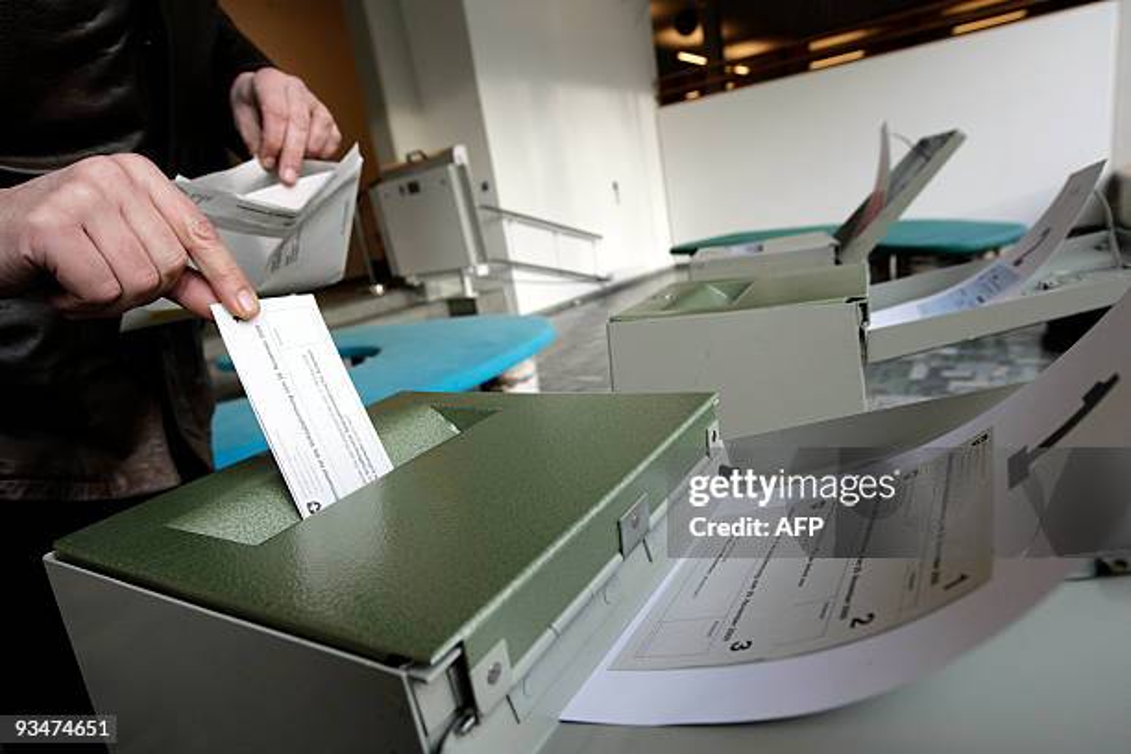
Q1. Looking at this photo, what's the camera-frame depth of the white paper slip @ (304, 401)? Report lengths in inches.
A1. 22.8

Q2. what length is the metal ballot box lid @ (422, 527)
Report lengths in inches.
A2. 14.3

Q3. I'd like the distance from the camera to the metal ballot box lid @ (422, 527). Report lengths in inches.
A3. 17.0

